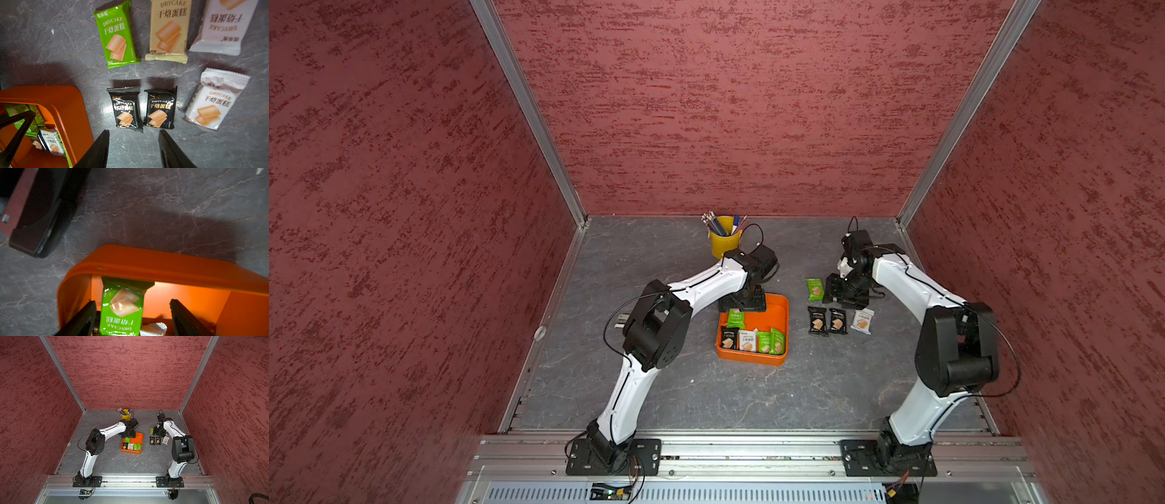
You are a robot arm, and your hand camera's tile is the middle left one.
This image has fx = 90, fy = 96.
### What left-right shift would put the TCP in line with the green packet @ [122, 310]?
Around 1.1 cm to the left.

